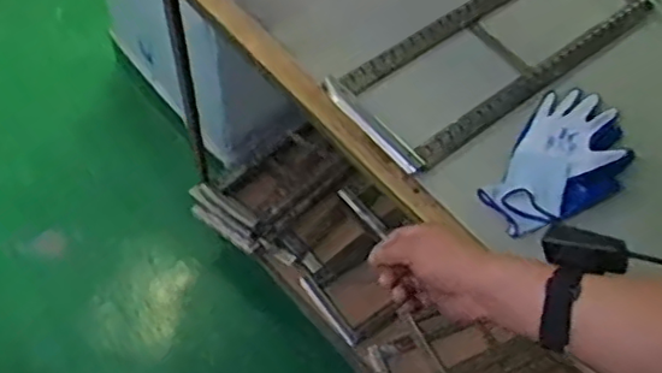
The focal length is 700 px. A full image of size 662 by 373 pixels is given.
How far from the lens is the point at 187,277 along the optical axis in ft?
5.541

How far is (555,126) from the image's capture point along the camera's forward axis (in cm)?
90.6

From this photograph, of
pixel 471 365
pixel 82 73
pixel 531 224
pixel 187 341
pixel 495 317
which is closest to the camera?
pixel 495 317

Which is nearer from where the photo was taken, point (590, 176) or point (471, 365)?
point (590, 176)

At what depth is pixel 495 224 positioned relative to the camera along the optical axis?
85.0 centimetres

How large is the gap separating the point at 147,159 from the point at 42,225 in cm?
30.9

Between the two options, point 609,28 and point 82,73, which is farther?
point 82,73

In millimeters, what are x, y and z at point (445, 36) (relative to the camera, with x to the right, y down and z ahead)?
(163, -212, 988)

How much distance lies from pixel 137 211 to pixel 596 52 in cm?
118.7

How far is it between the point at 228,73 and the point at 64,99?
77.1cm

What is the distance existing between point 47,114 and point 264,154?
32.79 inches

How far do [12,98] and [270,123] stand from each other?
3.164 feet

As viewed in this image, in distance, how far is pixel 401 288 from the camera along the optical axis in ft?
2.263

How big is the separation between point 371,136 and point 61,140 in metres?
1.352

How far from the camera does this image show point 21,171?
192.9 centimetres

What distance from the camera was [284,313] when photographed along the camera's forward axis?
169.9 centimetres

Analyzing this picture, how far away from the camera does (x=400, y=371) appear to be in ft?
4.820

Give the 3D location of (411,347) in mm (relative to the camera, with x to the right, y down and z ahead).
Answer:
(171, 342, 1485)

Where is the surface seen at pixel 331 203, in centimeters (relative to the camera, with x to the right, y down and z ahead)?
(0.1, 4.0, 160.9)

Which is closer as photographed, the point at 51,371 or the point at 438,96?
the point at 438,96

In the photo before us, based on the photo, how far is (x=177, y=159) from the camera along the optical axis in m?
1.818

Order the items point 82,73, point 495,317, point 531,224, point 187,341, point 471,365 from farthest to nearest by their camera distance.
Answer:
point 82,73 → point 187,341 → point 471,365 → point 531,224 → point 495,317

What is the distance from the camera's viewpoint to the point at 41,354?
5.136 ft
